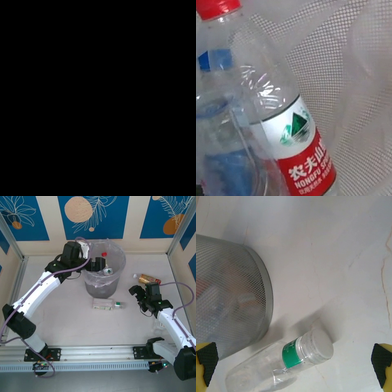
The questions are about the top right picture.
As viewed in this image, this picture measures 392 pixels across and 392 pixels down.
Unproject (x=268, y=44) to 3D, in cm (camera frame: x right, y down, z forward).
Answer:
(-2.1, -4.5, 28.2)

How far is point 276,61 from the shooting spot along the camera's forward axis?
0.29m

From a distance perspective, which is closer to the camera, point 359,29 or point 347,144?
point 359,29

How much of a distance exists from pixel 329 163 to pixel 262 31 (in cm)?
13.3

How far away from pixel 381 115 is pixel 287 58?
0.09m

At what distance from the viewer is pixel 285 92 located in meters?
0.28

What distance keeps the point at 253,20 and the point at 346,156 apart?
0.15m

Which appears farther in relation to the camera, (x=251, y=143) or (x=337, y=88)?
(x=337, y=88)

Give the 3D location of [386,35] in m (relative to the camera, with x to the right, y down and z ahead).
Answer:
(0.067, -0.046, 0.230)

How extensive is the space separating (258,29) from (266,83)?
45mm

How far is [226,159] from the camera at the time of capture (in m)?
0.26

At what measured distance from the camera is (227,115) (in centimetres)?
25.3

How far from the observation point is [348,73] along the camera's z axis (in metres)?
0.27

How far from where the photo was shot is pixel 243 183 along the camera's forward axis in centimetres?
26.0

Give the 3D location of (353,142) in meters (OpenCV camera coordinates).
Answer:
(0.054, 0.040, 0.298)

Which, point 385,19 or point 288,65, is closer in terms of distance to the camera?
point 385,19

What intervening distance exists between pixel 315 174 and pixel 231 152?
0.08m

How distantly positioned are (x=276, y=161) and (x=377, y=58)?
11.6 cm

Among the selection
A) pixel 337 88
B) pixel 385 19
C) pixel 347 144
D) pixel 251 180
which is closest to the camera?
pixel 385 19

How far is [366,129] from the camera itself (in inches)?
11.01

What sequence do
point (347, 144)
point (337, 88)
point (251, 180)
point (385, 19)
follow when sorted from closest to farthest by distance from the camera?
point (385, 19), point (251, 180), point (337, 88), point (347, 144)

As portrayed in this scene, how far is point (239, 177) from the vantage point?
0.851 ft

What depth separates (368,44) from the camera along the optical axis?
0.24m
